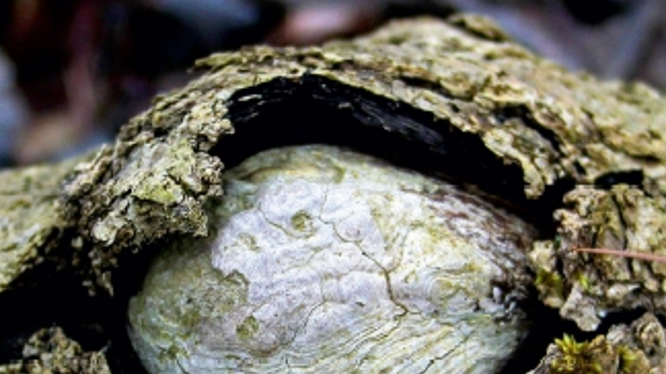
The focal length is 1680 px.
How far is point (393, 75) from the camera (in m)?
0.161
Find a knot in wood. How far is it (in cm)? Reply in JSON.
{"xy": [334, 303], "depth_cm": 15.4}
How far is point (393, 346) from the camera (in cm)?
15.5
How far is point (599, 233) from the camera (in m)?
0.159
